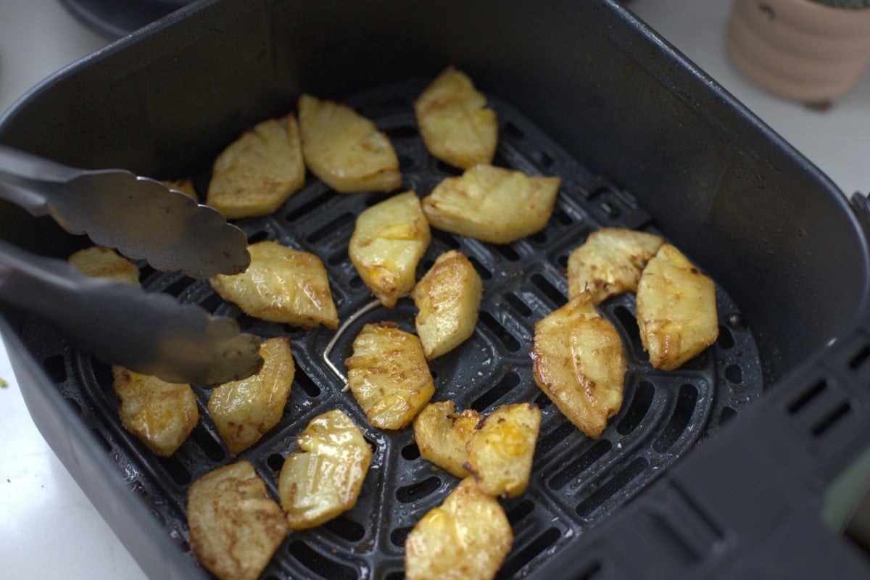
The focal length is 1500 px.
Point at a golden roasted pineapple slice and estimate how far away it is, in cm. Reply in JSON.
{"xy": [580, 363], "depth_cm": 52.2}
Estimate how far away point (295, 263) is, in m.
0.544
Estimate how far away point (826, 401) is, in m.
0.440
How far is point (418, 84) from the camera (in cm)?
62.1
